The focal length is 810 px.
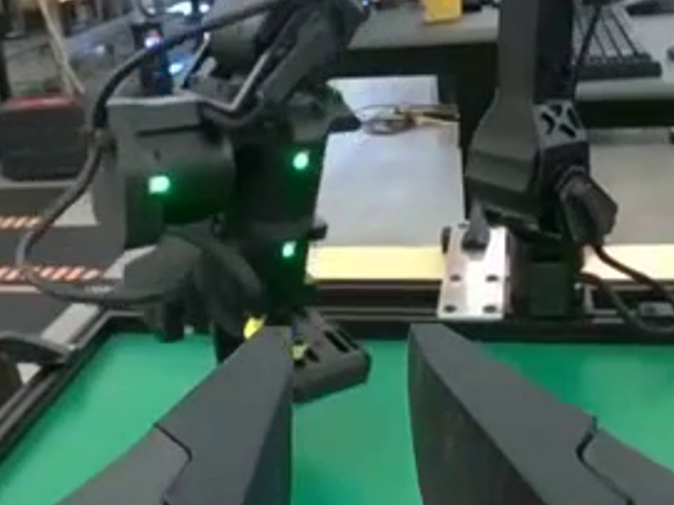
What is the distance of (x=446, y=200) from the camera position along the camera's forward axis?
2991 millimetres

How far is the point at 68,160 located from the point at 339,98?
3467mm

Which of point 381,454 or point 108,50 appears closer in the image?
point 381,454

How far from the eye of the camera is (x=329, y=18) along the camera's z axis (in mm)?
416

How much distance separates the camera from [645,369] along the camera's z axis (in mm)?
569

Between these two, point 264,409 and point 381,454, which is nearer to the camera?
point 264,409

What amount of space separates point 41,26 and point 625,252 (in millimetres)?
4070

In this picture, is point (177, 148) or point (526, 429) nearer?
point (526, 429)

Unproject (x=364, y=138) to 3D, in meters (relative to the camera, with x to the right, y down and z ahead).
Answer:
(0.123, -0.540, 3.792)

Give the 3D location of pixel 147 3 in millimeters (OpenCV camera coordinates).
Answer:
(-1129, -1483, 4691)

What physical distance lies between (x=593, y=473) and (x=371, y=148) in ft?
11.88

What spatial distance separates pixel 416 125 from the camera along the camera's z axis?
12.737 ft

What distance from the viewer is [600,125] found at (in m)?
1.03

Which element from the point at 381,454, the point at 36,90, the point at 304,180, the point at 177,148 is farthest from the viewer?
the point at 36,90

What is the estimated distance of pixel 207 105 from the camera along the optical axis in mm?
413

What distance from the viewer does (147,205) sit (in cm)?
39.5

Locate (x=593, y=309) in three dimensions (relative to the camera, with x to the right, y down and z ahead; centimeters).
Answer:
(19.0, 4.2, 61.6)

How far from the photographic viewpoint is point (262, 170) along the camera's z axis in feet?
1.44

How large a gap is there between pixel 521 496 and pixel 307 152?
373mm

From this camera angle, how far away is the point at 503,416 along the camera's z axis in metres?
0.08

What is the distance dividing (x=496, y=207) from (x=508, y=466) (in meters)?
0.54

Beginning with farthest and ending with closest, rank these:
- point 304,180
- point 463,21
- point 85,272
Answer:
point 85,272
point 463,21
point 304,180

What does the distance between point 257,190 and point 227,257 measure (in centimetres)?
4.4
